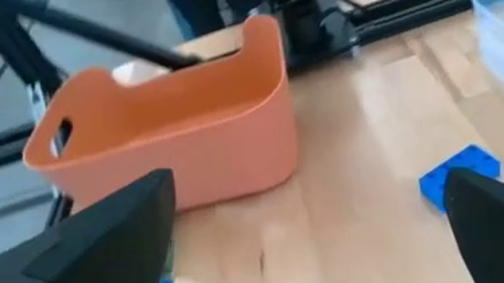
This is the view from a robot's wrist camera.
The left/right displacement of the blue block at (x=473, y=158) relative to the tool tip is 0.166 metres right.
Looking down the gripper's axis, the fingertips are behind the blue block at (x=473, y=158) by 0.251 metres.
